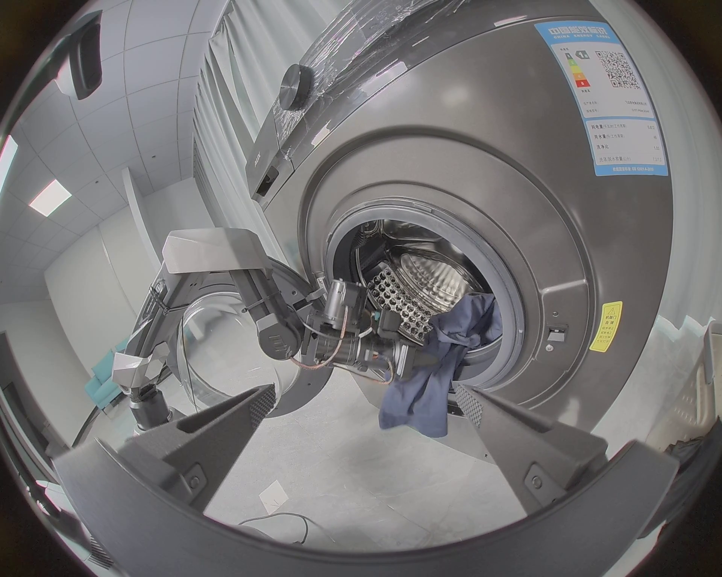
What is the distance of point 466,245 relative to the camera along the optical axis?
16.2 cm

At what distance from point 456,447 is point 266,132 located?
0.799m

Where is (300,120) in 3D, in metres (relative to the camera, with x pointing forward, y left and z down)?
(0.183, 0.074, -0.201)

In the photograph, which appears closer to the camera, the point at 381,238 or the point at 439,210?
the point at 439,210

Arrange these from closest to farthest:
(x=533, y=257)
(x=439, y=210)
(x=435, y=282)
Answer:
(x=533, y=257)
(x=439, y=210)
(x=435, y=282)

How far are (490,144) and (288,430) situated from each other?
3.164 feet

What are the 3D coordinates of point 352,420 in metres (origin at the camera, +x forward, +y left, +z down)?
(0.627, 0.032, 0.482)

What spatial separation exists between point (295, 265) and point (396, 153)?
1.112 feet

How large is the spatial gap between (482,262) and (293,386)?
468 millimetres

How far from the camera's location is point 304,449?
1.834ft

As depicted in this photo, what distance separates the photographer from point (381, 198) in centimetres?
20.3

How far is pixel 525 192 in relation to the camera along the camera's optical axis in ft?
0.351

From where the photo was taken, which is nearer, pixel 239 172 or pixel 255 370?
pixel 255 370

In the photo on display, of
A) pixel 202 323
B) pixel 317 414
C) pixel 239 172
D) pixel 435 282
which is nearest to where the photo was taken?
pixel 202 323

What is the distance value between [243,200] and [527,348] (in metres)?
1.913

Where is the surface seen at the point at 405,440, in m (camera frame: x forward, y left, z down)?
(0.494, -0.132, 0.464)

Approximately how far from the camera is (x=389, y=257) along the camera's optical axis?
640 mm

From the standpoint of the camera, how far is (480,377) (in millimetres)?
231

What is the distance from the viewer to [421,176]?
0.526 feet

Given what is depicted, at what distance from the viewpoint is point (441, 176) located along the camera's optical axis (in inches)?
5.81

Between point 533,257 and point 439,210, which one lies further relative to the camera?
point 439,210

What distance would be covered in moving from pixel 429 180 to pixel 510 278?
0.113 metres

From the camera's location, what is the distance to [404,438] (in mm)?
501
